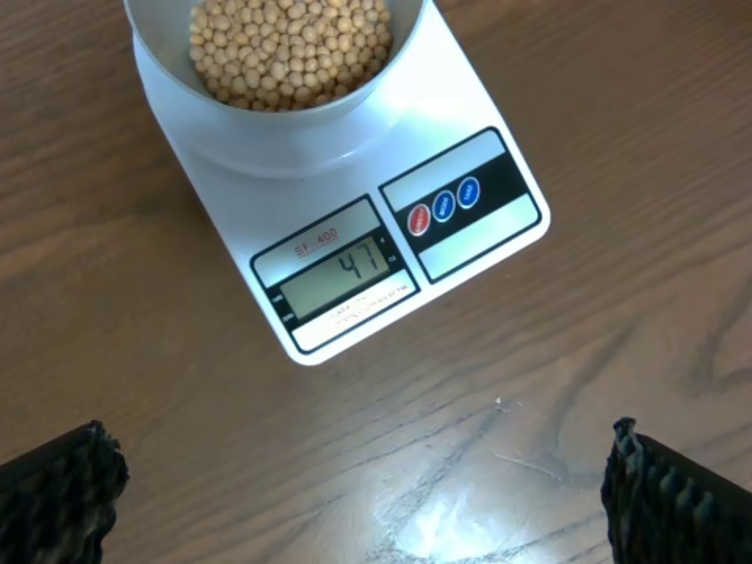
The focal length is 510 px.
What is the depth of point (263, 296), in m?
0.247
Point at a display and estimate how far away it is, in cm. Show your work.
Pixel: (357, 263)
Edges: (289, 302), (380, 252)
Span in the image = √((380 − 289)² + (302 − 252)²) = 104 px
Actual span ≈ 5.1 cm
Distance from the camera = focal length × actual span / span in the image = 510 × 5.1 / 104 = 25.0 cm
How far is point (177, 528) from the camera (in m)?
0.256
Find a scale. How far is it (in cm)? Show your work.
Pixel: (372, 198)
Edges: (199, 195), (461, 51)
Span in the image = √((461 − 199)² + (195 − 51)²) = 299 px
Actual span ≈ 15.0 cm
Distance from the camera = focal length × actual span / span in the image = 510 × 15.0 / 299 = 25.6 cm
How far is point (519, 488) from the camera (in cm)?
26.2
